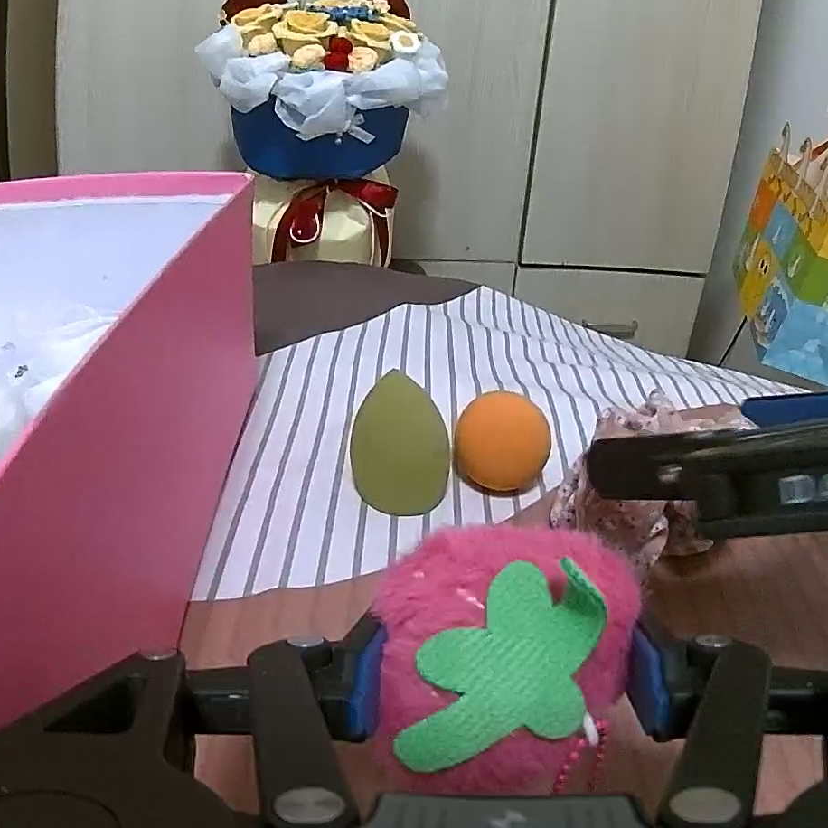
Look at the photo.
Planning a pinch grasp on the green sponge egg: how wide is it? [inches] Reply in plain English.
Side to side, the width of the green sponge egg is about 1.5 inches.
Checking: how far is the wardrobe at (593,27) from my camera right now? [inches] Reply in plain English.
Relative to the camera, the wardrobe at (593,27) sits at a depth of 32.8 inches.
Give the true size of the green sponge egg along its longest axis. [inches] Reply in plain English.
The real-world length of the green sponge egg comes to approximately 2.2 inches.
How long would a straight line from the wardrobe at (593,27) to the pink box at (70,566) be? [inches] Reply in plain English.
The actual distance between the wardrobe at (593,27) and the pink box at (70,566) is close to 38.8 inches.
